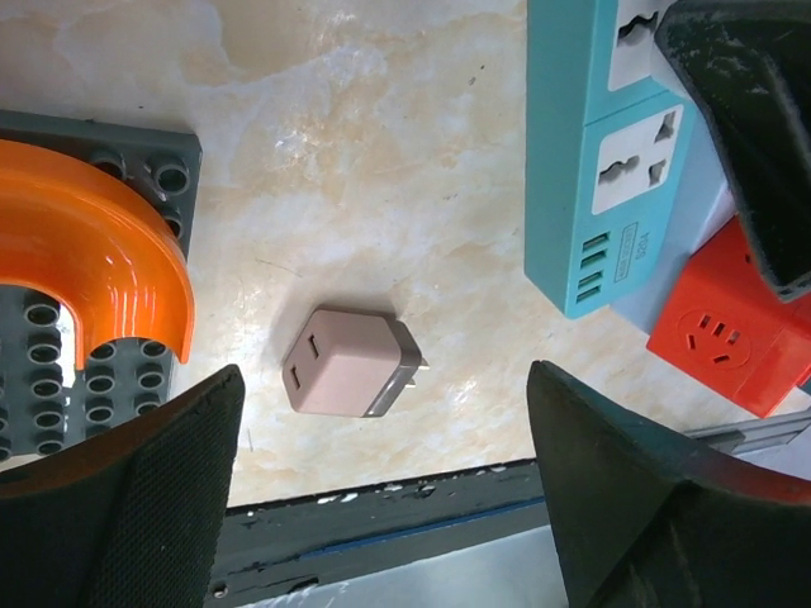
### Taking the camera as the origin, where is the teal power strip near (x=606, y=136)? Express it as x, y, z in meters along x right, y down, z forward.
(0.070, -0.054, 0.176)

### Using the camera axes x right, y down, z forward, what are the x, y, z coordinates of the brown adapter in meters?
(-0.014, 0.022, 0.212)

